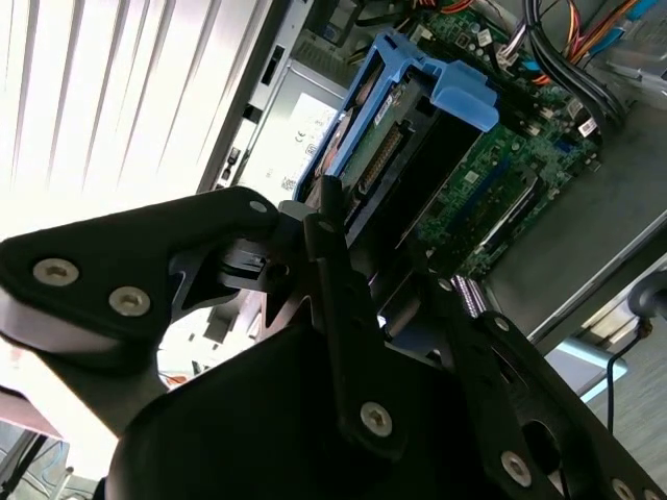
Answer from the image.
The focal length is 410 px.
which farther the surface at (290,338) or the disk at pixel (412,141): The disk at pixel (412,141)
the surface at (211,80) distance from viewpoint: 17 inches
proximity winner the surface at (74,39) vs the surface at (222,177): The surface at (222,177)
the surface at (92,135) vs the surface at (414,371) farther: The surface at (92,135)
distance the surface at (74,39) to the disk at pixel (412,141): 18 inches
